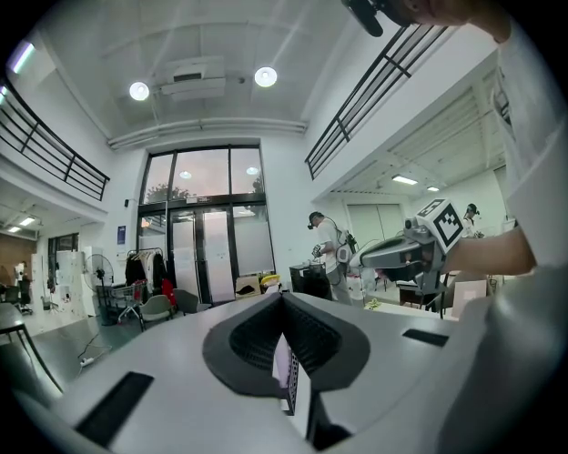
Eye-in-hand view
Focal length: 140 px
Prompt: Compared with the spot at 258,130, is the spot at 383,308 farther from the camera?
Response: No.

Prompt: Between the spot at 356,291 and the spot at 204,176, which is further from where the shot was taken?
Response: Measured from the camera, the farther of the spot at 204,176 and the spot at 356,291 is the spot at 204,176.

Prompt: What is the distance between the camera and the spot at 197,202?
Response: The scene depth at the spot at 197,202 is 3.10 m.

